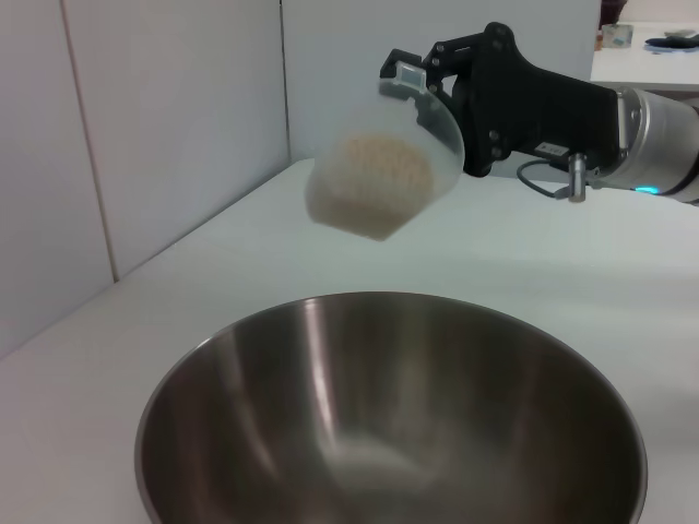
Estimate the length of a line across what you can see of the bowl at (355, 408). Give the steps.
True size ≈ 21.6 cm
Edges: (145, 408), (627, 408)
Size in the image = 627 − 145 = 482 px
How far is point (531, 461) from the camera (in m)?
0.36
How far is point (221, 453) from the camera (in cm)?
35.0
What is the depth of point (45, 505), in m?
0.37
